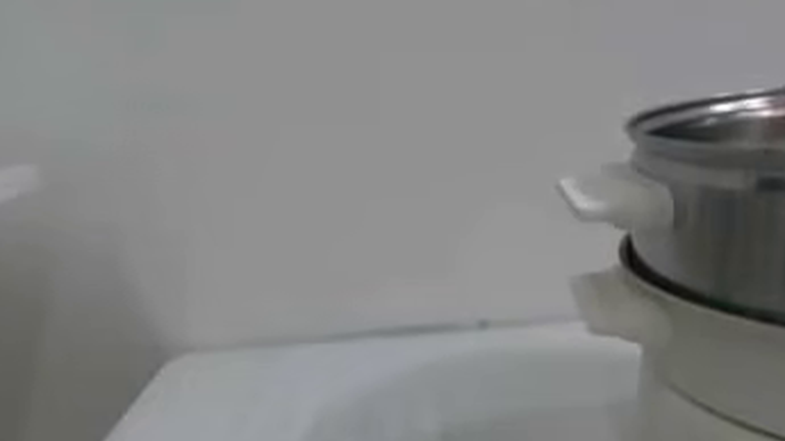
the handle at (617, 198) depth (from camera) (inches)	14.3
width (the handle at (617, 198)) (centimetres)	5.2
